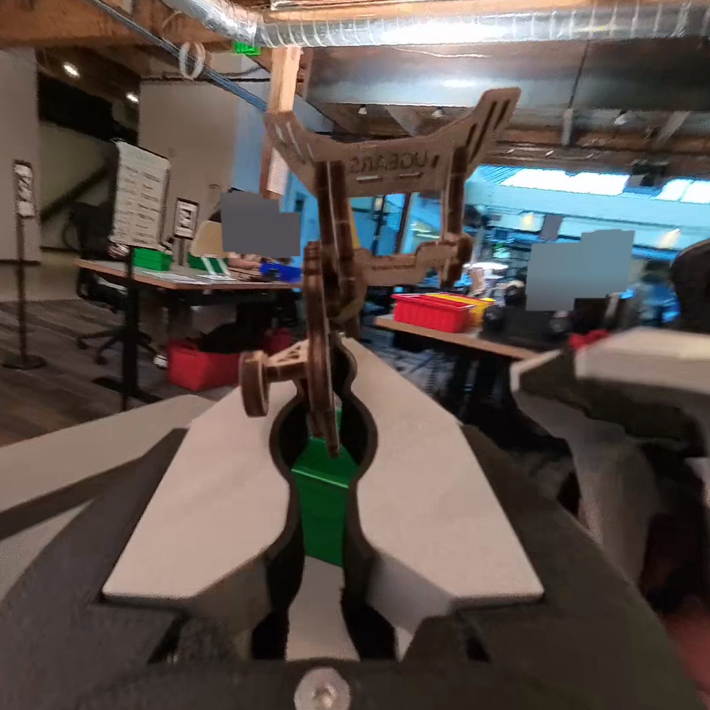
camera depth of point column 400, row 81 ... 4.29 metres
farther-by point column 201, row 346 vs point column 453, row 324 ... 1.11 metres
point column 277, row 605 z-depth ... 0.07 metres
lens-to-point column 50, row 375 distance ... 2.64 metres
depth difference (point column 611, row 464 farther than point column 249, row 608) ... 0.06 metres
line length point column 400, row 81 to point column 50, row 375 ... 3.81 metres
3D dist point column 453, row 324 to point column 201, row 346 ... 1.77 metres
